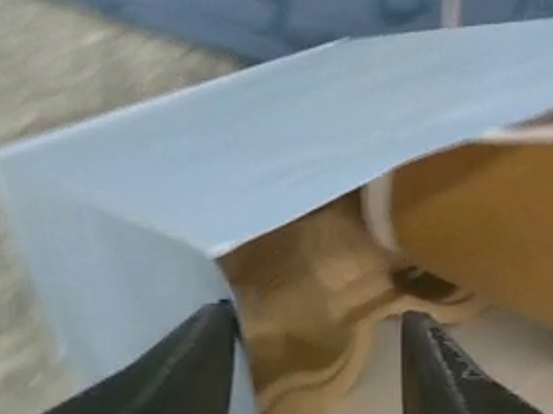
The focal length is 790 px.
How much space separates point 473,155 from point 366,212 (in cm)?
5.1

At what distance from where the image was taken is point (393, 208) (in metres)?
0.266

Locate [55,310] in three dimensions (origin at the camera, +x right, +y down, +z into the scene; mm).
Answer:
(-108, 51, 397)

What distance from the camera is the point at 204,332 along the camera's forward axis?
126mm

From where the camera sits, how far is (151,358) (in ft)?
0.371

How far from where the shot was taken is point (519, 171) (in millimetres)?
230

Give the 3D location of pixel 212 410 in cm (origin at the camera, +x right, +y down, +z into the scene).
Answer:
(-1.0, 3.2, 12.4)

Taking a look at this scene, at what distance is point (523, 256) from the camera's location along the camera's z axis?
8.93 inches

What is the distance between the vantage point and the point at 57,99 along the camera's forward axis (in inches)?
16.64

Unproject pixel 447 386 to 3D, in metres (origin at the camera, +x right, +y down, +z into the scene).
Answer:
(0.022, 0.023, 0.100)

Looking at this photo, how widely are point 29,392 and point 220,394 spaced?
299mm

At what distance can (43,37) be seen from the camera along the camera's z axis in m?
0.424

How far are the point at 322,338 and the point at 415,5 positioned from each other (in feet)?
0.919

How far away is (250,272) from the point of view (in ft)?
1.051

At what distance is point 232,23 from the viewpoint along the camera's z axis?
1.510 feet
